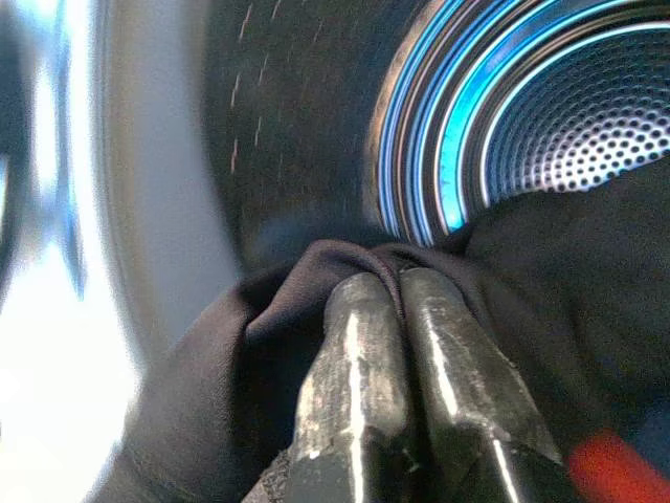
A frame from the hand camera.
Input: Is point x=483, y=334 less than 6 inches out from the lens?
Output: Yes
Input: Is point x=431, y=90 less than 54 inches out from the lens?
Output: Yes
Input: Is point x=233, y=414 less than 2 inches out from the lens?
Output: No
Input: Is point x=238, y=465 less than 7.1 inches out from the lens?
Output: Yes
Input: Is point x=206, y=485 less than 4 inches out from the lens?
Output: Yes
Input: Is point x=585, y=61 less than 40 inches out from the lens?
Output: Yes
